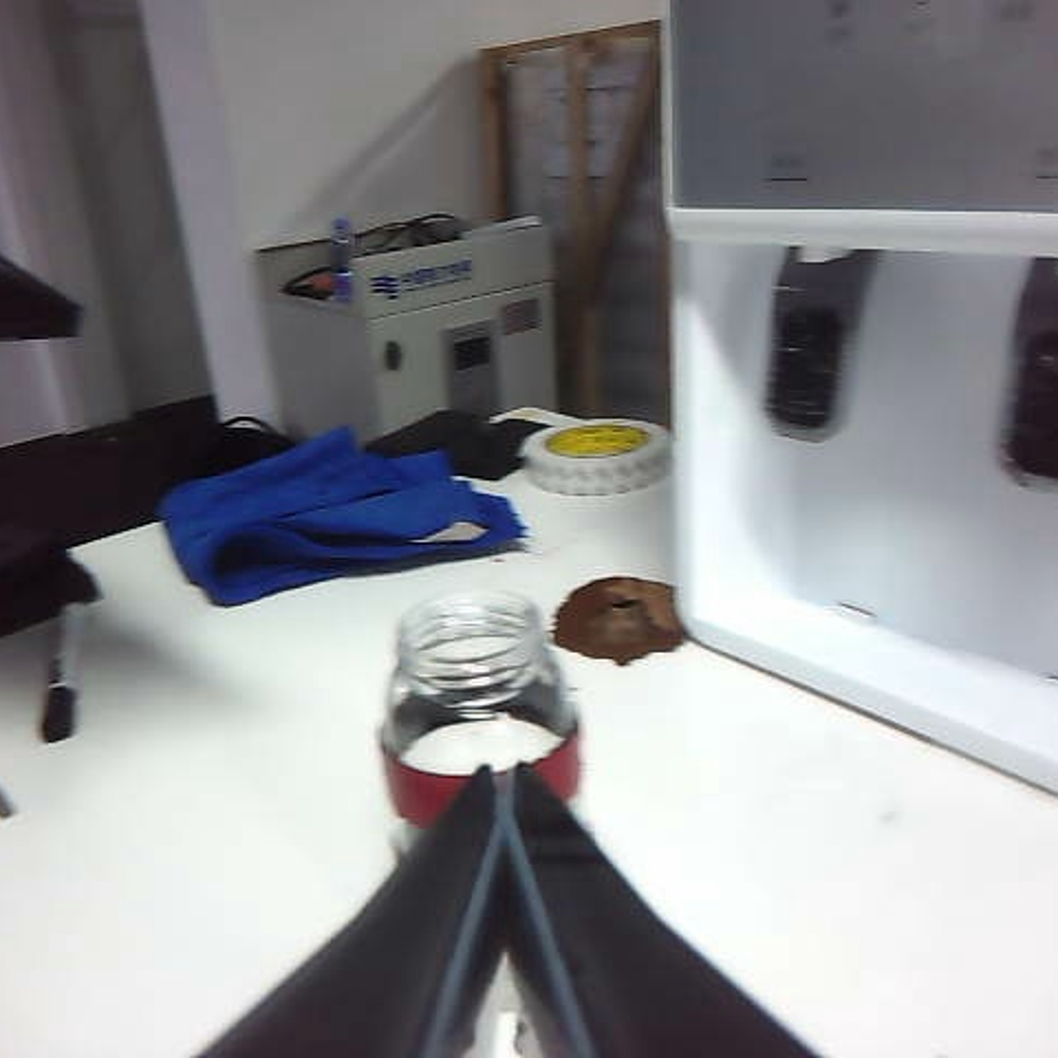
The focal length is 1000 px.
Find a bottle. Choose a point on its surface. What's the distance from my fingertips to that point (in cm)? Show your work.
Where the fingertips would meet: pixel (390, 917), depth ≈ 9.6 cm
Bottle: pixel (479, 695), depth ≈ 29.6 cm
Ahead = object depth - fingertip depth = 29.6 - 9.6 = 20.0 cm
Right of the fingertips ≈ 0.7 cm
Down from the fingertips ≈ 1.3 cm
Total distance = sqrt(ahead^2 + right^2 + down^2) = sqrt(20.0^2 + 0.7^2 + 1.3^2) = 20.1 cm
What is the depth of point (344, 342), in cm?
194.7
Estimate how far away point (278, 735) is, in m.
0.50
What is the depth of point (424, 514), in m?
0.66
